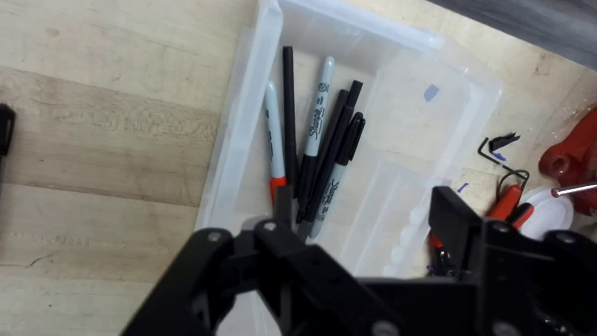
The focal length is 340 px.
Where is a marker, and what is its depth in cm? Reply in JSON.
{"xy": [357, 124], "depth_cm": 30.7}
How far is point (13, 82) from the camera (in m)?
0.24
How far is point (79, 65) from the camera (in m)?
0.25
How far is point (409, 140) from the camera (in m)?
0.35
